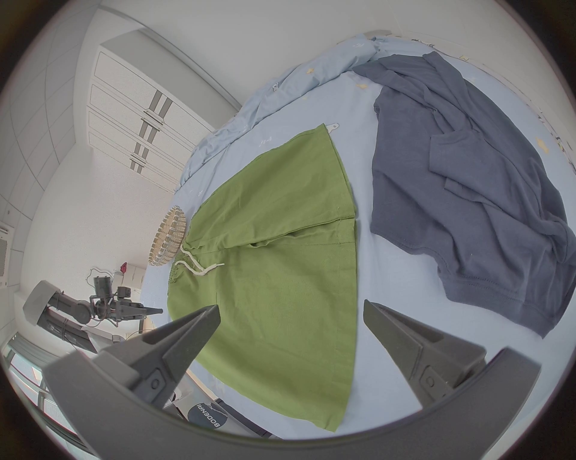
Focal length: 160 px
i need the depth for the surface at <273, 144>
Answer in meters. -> It's about 0.412 m away.
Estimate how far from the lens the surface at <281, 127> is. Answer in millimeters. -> About 435 mm.
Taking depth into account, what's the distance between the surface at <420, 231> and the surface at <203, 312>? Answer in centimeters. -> My estimate is 19.9 cm.
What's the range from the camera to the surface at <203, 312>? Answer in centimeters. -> Close to 7.4 cm.
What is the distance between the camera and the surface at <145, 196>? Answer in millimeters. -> The surface at <145, 196> sits about 2077 mm away.
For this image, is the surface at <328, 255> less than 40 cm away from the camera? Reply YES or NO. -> YES
